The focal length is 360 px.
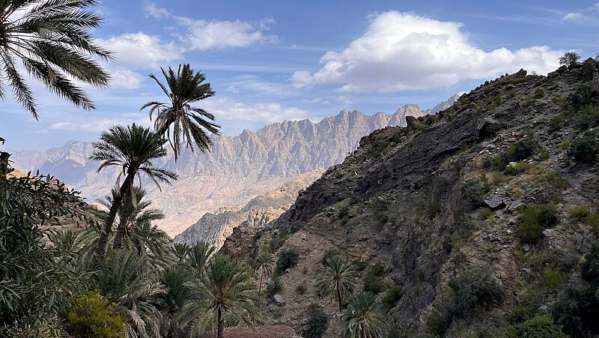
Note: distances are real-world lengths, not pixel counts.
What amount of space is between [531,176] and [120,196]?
24031mm

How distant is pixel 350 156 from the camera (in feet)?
210

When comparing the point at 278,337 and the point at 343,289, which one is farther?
the point at 343,289

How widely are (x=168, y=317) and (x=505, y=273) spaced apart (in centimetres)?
1927

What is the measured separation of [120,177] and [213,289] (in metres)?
9.27

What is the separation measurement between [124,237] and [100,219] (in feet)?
5.37

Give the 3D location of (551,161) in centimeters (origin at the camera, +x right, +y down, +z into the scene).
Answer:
(1634, -49, 2366)

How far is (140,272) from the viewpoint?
17.4 metres

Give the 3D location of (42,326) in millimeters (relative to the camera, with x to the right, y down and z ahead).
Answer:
(-5829, 3564, 8266)

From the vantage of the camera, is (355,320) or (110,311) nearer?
(110,311)

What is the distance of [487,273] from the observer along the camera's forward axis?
18750 mm

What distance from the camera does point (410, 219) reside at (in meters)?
36.7

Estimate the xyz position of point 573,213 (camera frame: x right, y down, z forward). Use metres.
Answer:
(14.10, 2.27, 18.73)

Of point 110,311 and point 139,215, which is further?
point 139,215

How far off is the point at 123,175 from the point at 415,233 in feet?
82.1

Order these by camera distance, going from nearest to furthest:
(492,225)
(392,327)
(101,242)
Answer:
(101,242) → (492,225) → (392,327)

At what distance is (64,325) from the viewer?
38.2ft

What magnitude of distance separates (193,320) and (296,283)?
837 inches

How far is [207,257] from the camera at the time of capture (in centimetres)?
3091

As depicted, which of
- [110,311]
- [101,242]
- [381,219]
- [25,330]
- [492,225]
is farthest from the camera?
[381,219]

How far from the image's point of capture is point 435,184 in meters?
33.5

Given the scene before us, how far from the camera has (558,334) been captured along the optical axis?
41.4ft

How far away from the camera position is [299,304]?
37688mm
